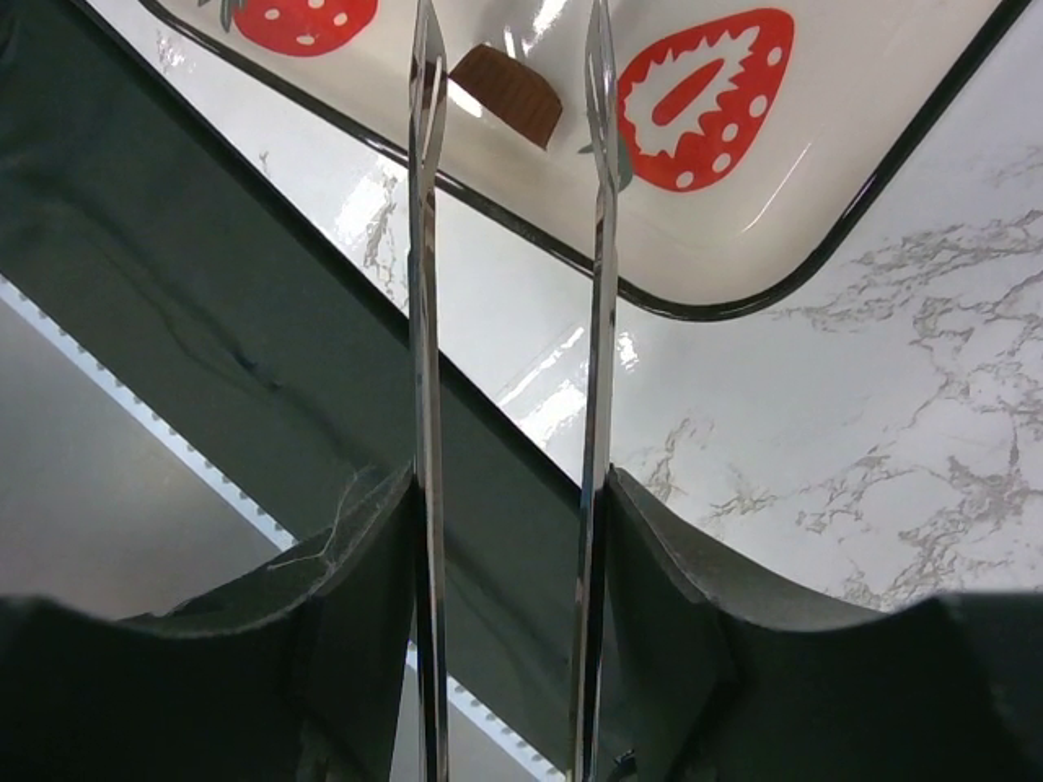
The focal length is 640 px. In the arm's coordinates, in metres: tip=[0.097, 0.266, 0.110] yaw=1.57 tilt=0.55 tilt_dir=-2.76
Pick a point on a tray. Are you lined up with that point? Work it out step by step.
Tray: at (770, 121)
Spot straight below the gripper: (571, 355)
Offset right in the image ~ 0.061 m
Offset up in the image ~ 0.081 m
Image right, in the arm's axes = (cos(yaw), sin(yaw)) = (cos(1.57), sin(1.57)) = (0.001, 1.000)
Image up, in the arm's axes = (-sin(yaw), cos(yaw)) = (-1.000, 0.001)
Move = offset right * image right + offset up * image up = 0.061 * (0.001, 1.000) + 0.081 * (-1.000, 0.001) = (-0.081, 0.061) m
Target = tip + move = (0.097, 0.266) + (-0.081, 0.061) = (0.016, 0.327) m
Length of the move = sqrt((-0.081)**2 + 0.061**2) = 0.101 m
Lined up (within 0.02 m)? 0.101 >= 0.02, so no
